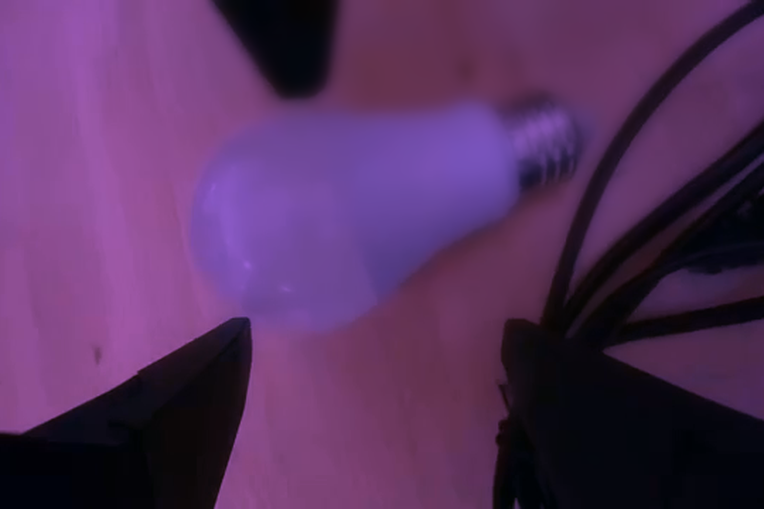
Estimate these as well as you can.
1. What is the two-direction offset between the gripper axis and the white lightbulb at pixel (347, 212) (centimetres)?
left by 0.7, up by 2.3
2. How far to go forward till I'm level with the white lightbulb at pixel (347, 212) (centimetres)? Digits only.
2.9
